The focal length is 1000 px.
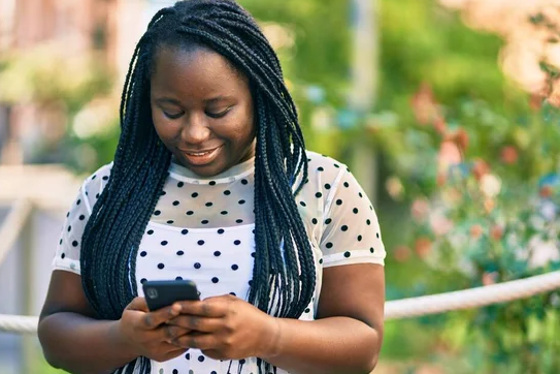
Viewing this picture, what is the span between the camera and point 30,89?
1115 centimetres

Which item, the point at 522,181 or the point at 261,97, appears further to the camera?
the point at 522,181

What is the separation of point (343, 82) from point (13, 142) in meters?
19.9

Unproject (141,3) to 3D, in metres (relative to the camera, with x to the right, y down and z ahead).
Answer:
(-0.94, -1.24, 6.80)

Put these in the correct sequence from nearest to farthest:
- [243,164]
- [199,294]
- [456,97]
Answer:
[199,294], [243,164], [456,97]

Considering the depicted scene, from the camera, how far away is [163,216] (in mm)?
1823

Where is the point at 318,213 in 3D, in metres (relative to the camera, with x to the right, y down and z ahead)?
(0.07, 0.05, 1.82)

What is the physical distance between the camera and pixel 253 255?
1748mm

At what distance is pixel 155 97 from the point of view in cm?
175

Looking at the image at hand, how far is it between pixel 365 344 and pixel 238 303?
0.99 feet

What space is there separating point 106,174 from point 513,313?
202 centimetres

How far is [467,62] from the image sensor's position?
25.8ft

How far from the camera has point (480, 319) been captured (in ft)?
11.9

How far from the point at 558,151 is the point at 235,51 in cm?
236

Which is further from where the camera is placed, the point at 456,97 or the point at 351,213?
the point at 456,97

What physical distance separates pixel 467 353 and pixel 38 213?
2670 mm

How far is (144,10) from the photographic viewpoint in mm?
6388

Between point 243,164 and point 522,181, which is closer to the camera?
point 243,164

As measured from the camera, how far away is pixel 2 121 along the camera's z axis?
26.3 meters

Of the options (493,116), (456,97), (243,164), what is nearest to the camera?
(243,164)

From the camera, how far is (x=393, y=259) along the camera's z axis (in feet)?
20.8

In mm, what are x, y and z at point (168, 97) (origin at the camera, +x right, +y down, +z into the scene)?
(-191, -153, 1723)

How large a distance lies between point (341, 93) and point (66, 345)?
11.6 feet
